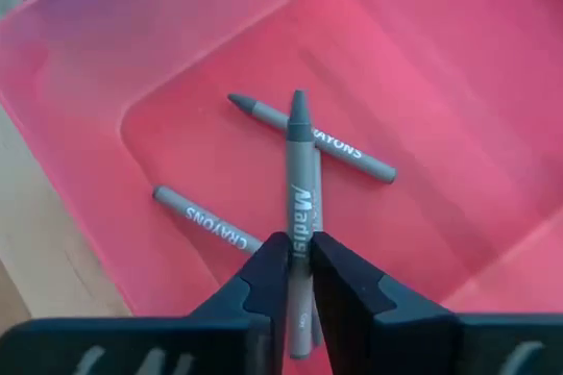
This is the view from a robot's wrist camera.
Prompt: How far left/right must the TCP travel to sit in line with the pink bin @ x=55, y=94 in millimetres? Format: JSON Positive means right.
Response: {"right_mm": -120}

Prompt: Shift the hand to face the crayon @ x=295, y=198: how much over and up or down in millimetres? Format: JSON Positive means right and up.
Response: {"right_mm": -3, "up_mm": 17}

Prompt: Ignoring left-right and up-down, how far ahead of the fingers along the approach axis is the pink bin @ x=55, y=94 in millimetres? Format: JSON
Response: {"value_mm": 80}

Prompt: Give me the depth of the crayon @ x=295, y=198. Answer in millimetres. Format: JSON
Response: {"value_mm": 101}

